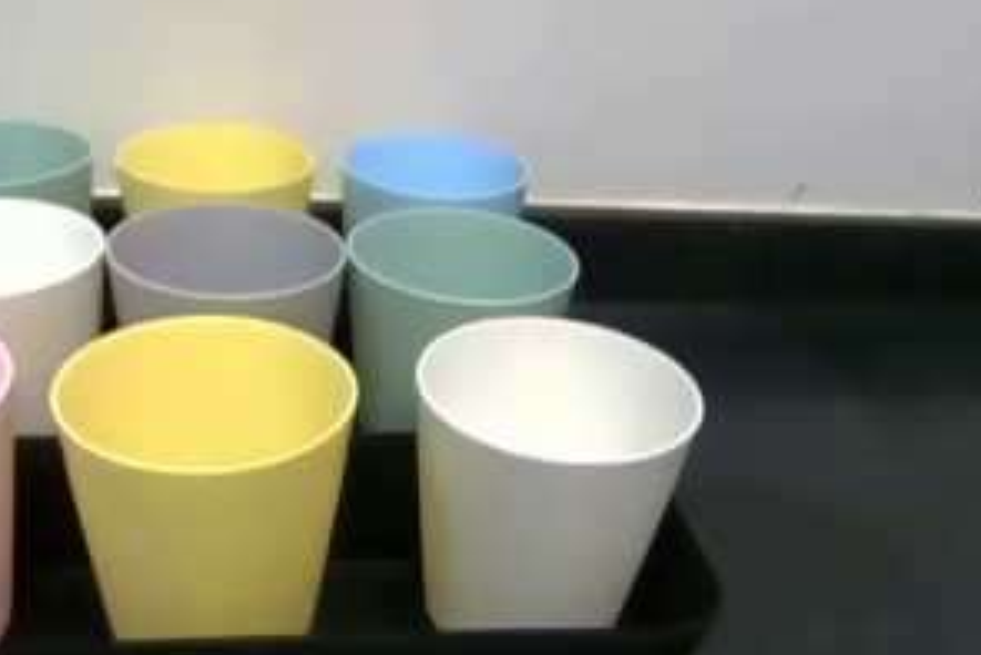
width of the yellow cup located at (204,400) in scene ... 62 mm
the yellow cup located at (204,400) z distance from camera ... 298 mm
